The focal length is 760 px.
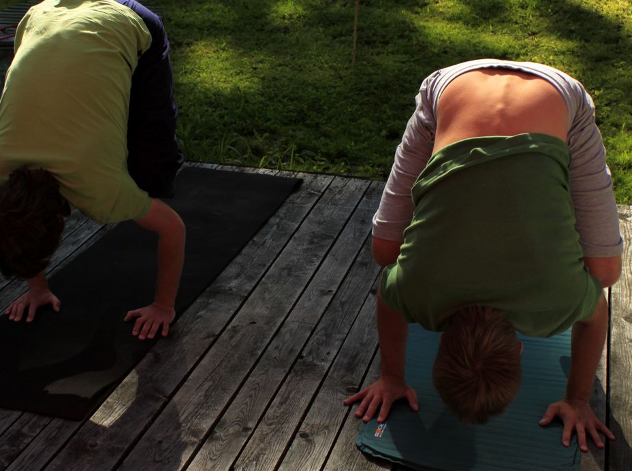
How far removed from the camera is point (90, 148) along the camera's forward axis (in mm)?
2063

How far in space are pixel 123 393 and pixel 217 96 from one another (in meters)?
2.98

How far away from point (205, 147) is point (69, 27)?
206cm

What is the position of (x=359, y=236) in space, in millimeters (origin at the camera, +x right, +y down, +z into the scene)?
(181, 4, 3138)

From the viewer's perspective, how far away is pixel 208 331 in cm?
256

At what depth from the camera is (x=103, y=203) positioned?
6.88 ft

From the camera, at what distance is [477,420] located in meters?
1.58

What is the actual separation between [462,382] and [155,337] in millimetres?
1286

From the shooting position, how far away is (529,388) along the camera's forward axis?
223cm

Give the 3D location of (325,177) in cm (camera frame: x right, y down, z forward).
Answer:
(4, -28, 367)

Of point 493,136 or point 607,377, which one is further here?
point 607,377

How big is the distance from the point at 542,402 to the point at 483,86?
971mm

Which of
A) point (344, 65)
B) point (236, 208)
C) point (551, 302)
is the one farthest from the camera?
point (344, 65)

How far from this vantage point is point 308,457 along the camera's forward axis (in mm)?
2039

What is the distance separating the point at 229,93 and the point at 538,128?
357 centimetres

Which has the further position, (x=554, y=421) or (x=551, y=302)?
(x=554, y=421)

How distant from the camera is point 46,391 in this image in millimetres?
2296

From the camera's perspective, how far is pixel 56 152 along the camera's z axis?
204cm

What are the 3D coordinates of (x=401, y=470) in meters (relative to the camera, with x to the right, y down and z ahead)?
(0.22, 0.61, 2.00)

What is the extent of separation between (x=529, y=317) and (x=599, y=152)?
47cm

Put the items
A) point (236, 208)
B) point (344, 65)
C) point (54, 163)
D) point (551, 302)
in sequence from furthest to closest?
point (344, 65) > point (236, 208) > point (54, 163) > point (551, 302)

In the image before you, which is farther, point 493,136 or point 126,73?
point 126,73

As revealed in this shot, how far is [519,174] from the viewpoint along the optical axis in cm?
158
